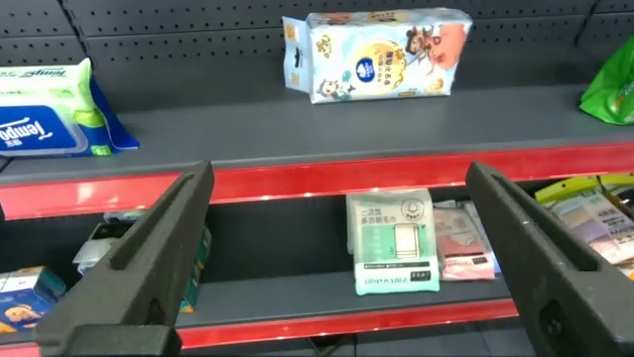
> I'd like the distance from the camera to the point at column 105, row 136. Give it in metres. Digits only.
0.400
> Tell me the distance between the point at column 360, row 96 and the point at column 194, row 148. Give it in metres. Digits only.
0.236
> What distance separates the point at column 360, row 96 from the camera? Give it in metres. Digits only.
0.473
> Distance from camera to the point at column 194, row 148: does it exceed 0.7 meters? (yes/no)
no
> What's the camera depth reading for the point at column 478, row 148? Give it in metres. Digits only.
0.397
